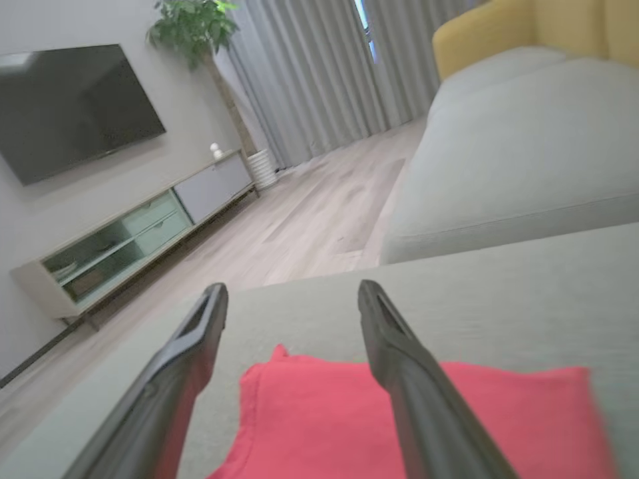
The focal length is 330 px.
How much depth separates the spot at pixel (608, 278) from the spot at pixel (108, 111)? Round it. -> approx. 200 cm
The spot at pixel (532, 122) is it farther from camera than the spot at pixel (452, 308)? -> yes
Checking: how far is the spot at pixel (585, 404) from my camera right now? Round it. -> approx. 15 cm
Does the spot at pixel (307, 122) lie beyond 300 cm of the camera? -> yes
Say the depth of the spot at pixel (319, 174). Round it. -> approx. 297 cm
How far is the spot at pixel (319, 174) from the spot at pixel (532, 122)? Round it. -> approx. 235 cm
